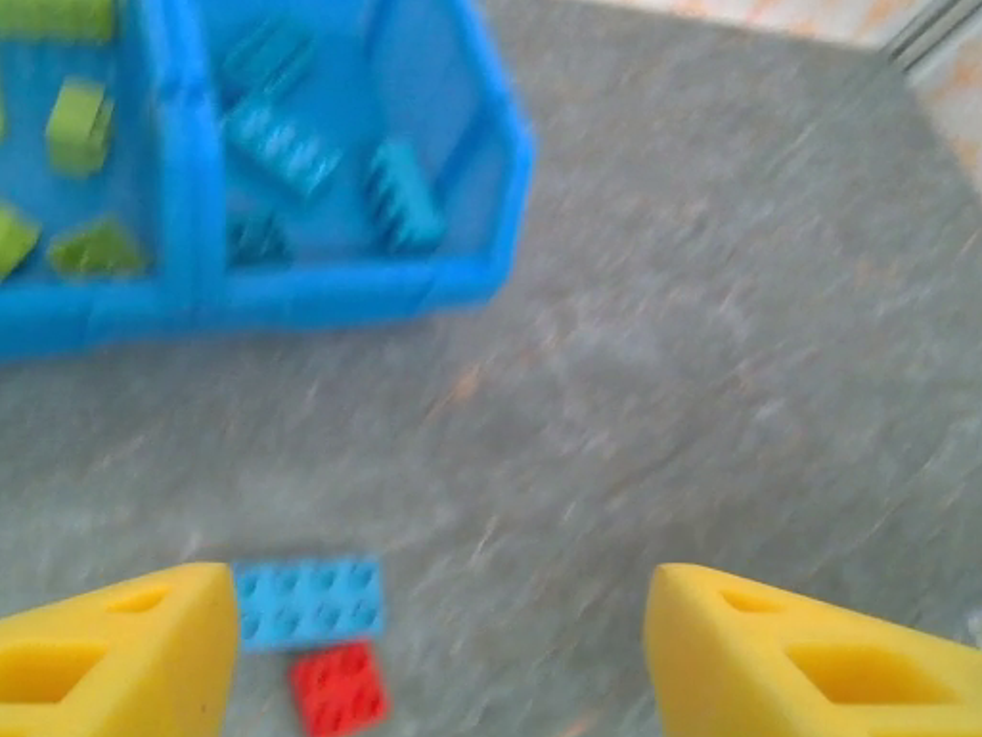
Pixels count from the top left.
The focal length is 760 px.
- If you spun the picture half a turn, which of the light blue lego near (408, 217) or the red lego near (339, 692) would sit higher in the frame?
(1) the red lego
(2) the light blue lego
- (1)
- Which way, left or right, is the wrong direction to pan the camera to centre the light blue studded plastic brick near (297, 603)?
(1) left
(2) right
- (2)
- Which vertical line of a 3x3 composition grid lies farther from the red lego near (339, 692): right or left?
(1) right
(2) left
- (1)
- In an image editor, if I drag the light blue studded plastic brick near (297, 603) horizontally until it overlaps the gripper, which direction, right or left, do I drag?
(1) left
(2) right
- (2)
